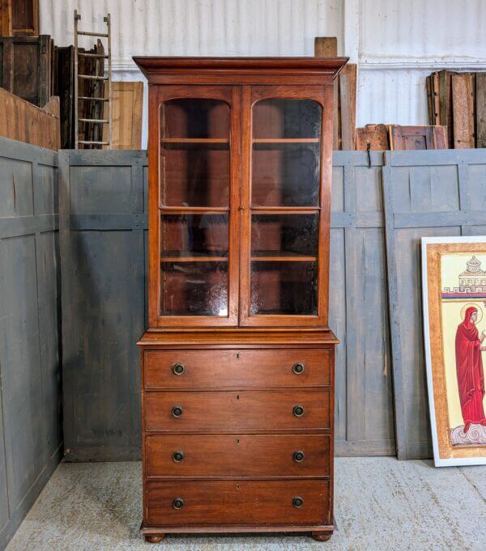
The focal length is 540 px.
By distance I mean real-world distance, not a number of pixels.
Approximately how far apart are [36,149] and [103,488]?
5.74 ft

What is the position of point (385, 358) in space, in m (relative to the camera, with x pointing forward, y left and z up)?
(3.09, -0.81, -0.47)

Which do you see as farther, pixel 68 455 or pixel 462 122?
pixel 462 122

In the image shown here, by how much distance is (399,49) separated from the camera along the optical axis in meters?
3.98

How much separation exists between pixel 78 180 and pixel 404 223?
1.83 metres

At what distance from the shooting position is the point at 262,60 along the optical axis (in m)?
2.25

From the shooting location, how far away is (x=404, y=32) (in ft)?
13.0

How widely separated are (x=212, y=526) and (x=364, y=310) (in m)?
1.41

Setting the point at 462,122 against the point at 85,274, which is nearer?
the point at 85,274

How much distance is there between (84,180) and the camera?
9.90 ft

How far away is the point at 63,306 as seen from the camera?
303 centimetres

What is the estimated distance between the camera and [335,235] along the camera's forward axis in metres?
3.07

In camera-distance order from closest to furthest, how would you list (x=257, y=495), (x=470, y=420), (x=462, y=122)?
(x=257, y=495)
(x=470, y=420)
(x=462, y=122)

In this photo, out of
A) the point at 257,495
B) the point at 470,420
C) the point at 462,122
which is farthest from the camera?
the point at 462,122

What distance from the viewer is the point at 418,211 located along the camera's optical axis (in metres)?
3.04

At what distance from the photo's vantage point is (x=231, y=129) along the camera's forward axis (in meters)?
2.34

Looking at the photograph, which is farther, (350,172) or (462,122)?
(462,122)

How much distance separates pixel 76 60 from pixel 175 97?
165 centimetres

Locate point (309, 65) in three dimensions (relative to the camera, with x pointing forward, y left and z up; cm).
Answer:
(227, -28, 88)

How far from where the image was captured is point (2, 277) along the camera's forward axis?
7.59 feet

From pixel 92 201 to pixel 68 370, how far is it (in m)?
0.96

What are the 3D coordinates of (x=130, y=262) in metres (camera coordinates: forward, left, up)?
(3.05, 0.64, 0.07)

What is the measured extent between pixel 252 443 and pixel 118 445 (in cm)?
109
